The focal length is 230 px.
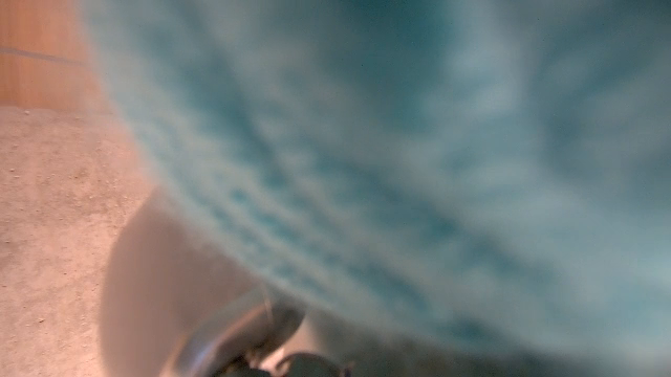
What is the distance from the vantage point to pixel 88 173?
2.404 feet

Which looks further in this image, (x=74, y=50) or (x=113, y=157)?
(x=113, y=157)

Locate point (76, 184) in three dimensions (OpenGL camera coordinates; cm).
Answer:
(-77.0, 2.8, -70.6)

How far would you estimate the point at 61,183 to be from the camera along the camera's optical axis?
0.69 m

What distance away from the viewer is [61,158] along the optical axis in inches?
27.56

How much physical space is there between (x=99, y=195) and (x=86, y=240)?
5.14 inches

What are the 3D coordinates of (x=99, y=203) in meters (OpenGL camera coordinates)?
(-0.725, -0.025, -0.731)

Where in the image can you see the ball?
(419, 157)

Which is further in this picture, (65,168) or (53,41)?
(65,168)

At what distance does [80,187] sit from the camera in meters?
0.71

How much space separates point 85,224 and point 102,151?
22.6cm

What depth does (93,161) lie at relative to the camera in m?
0.75

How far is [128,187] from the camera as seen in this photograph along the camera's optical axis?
2.600 feet

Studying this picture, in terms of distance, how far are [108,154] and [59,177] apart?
13.3 centimetres

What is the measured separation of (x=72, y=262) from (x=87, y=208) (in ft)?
0.48

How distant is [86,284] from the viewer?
0.67m

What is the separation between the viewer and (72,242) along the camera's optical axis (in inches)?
26.45
